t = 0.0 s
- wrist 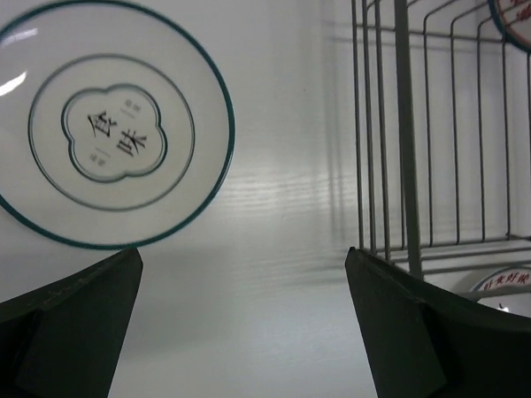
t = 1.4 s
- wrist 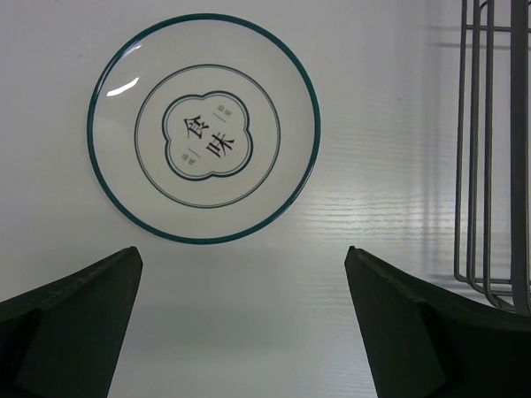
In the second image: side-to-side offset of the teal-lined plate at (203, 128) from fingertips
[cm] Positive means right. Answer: -3.5
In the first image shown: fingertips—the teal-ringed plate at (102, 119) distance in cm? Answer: 17.8
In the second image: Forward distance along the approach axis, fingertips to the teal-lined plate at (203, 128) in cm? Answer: 15.1
